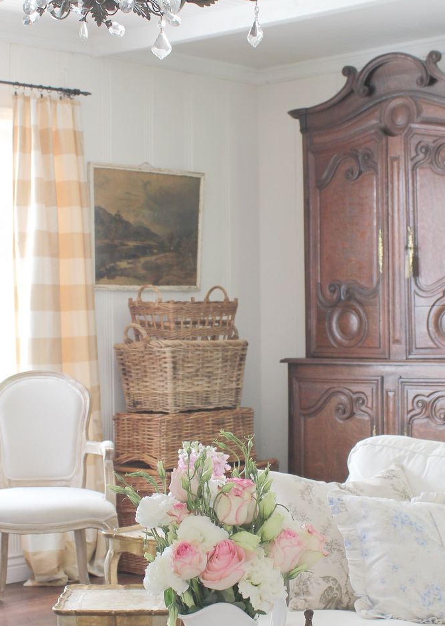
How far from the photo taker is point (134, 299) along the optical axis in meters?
5.41

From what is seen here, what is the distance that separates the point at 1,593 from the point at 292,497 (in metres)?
2.27

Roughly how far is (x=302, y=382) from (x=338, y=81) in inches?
70.4

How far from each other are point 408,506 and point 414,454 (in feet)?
1.36

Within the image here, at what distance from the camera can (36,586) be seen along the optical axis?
4902mm

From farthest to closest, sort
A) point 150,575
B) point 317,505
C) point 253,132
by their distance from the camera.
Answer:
1. point 253,132
2. point 317,505
3. point 150,575

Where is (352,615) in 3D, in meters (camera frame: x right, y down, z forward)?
(0.35, 0.81, 2.68)

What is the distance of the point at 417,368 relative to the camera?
189 inches

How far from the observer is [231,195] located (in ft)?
19.8

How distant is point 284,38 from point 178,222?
114 cm

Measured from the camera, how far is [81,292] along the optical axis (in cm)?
507

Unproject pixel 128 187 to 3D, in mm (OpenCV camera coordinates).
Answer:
(-504, -676, 5453)

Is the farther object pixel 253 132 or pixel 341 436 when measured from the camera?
pixel 253 132

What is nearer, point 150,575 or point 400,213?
point 150,575

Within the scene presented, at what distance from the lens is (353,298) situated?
5.10 m

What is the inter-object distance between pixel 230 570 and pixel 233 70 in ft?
15.7

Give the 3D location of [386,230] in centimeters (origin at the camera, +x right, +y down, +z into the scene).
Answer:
(80, -40, 497)

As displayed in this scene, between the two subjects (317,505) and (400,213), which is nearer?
(317,505)

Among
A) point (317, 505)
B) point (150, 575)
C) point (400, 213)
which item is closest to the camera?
point (150, 575)

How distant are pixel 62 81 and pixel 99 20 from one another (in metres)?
3.31

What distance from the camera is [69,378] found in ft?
15.7

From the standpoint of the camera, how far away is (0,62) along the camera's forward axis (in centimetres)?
502

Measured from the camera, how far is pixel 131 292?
215 inches
